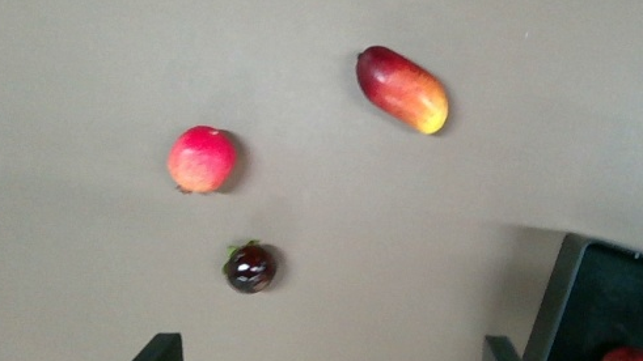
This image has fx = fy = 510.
1. Set the gripper width for the dark glossy fruit seen at 250,266: how wide is it?
a) 3.5cm
b) 5.8cm
b) 5.8cm
2. What depth would a depth sensor at the camera report for the dark glossy fruit seen at 250,266?
a) 60.1cm
b) 33.4cm
c) 18.5cm
a) 60.1cm
